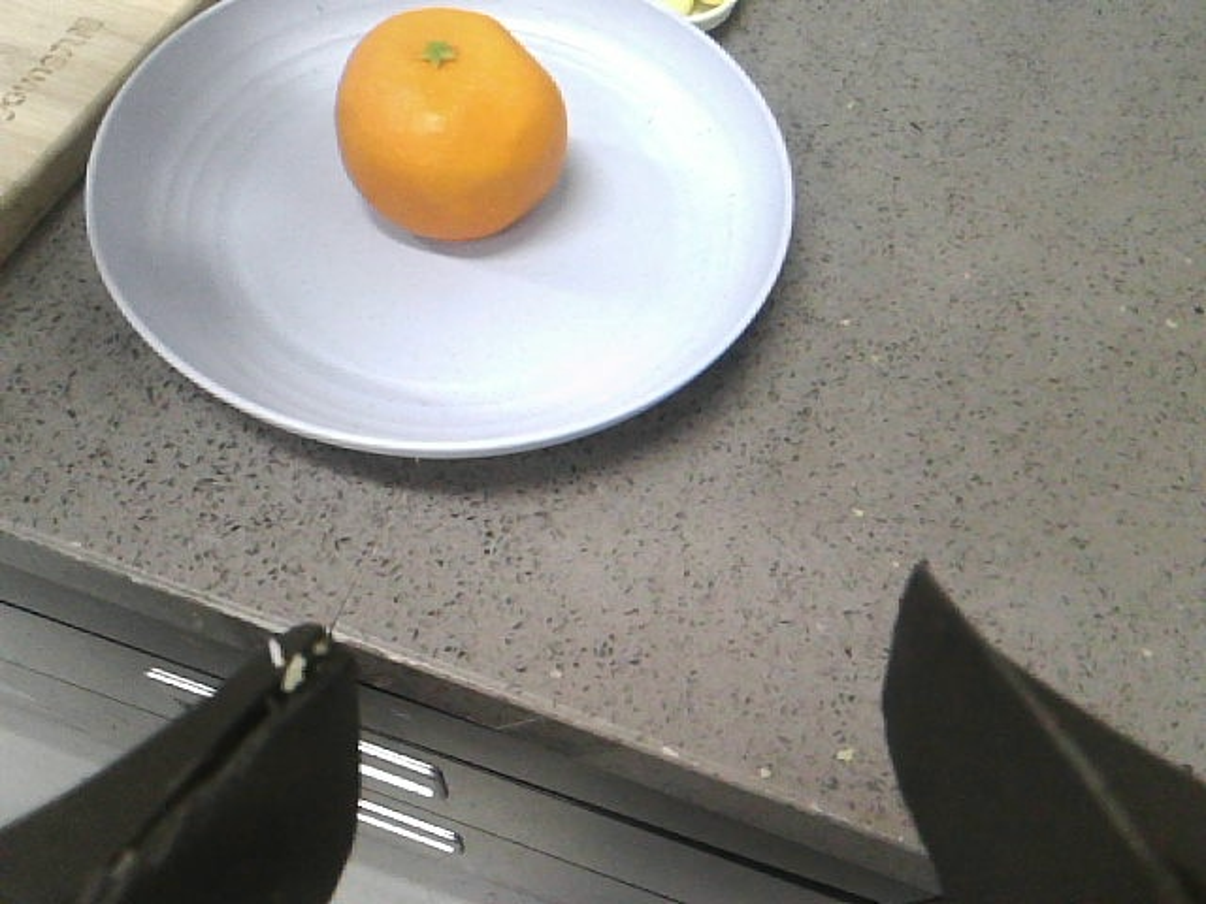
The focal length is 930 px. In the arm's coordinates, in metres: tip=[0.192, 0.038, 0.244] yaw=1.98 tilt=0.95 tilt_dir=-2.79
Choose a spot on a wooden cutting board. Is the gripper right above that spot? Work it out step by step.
Wooden cutting board: at (68, 51)
Spot straight below the gripper: (578, 867)
Offset right in the picture ≈ -0.187 m
Offset up in the picture ≈ 0.267 m
Picture right, in the arm's axes = (cos(yaw), sin(yaw)) = (cos(1.98), sin(1.98)) = (-0.398, 0.917)
Picture up, in the arm's axes = (-sin(yaw), cos(yaw)) = (-0.917, -0.398)
Move = offset right × picture right + offset up × picture up = -0.187 × (-0.398, 0.917) + 0.267 × (-0.917, -0.398) = (-0.170, -0.278) m
Target = tip + move = (0.192, 0.038) + (-0.170, -0.278) = (0.022, -0.240) m
Length of the move = √((-0.170)² + (-0.278)²) = 0.326 m
Lined up (within 0.02 m)? 0.326 ≥ 0.02, so no
